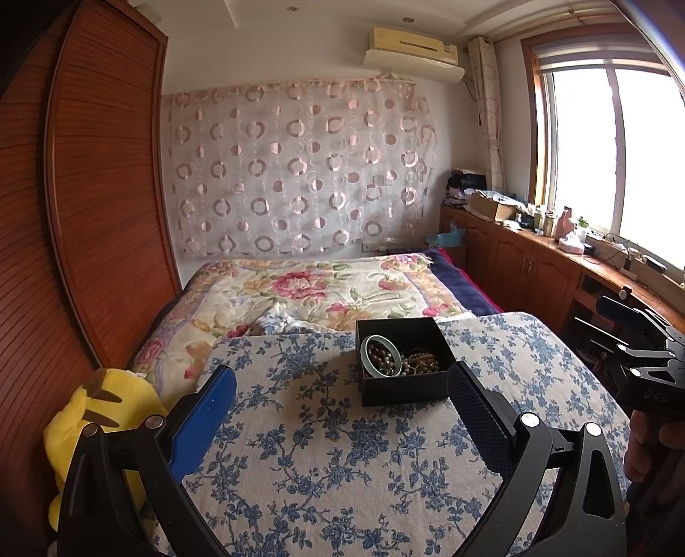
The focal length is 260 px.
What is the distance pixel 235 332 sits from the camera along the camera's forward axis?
2.981 feet

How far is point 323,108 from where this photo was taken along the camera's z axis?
1698mm

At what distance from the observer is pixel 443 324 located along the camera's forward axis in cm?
48.2

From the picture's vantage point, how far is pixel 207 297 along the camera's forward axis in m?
1.06

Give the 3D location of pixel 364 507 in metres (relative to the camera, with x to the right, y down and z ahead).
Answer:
(0.022, 0.217, 0.197)

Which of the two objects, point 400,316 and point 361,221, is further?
point 361,221

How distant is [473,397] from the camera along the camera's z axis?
0.274ft

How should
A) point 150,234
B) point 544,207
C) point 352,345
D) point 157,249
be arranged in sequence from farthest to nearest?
point 544,207 → point 157,249 → point 150,234 → point 352,345

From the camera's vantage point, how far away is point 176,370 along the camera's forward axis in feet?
2.08

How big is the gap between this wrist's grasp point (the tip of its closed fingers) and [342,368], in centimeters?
27.0

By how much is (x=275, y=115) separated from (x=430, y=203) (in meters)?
1.52

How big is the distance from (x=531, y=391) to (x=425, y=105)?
2322mm

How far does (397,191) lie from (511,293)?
4.058 feet

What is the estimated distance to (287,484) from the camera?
0.22 meters

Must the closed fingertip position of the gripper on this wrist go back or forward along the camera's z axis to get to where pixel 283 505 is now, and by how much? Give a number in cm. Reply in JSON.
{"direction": "forward", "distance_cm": 6.6}

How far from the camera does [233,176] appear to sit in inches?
71.69

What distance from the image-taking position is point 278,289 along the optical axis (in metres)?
1.23

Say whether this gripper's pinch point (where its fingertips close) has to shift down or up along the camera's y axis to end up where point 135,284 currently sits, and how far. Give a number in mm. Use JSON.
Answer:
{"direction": "up", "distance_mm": 64}

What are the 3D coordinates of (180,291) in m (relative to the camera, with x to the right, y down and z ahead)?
(-0.868, 0.003, 1.222)

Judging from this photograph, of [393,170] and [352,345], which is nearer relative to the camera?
[352,345]

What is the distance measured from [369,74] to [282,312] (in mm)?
2015

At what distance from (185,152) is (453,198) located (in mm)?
2315

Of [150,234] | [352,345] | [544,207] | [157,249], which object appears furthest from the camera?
[544,207]

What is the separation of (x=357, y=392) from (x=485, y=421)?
0.29 meters

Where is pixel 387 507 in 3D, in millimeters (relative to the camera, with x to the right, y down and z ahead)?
(45, 217, 196)

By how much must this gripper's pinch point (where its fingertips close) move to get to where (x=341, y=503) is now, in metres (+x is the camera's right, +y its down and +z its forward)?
(0.000, 0.179, 0.072)
